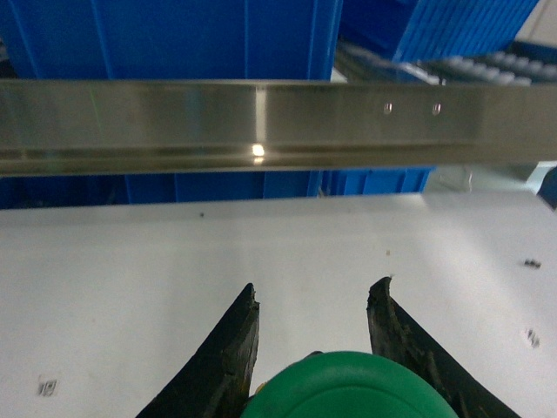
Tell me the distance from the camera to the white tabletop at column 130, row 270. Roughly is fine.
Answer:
0.39 m
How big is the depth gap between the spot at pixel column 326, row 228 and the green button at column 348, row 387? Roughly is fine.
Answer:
0.39 m
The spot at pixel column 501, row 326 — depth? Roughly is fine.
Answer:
0.36 m
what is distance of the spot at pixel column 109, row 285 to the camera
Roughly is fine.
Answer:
0.37 m
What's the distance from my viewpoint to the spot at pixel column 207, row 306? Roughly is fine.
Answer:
0.36 m
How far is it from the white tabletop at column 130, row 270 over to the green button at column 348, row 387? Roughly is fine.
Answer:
0.38 m
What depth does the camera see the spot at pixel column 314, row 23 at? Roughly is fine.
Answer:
0.34 m
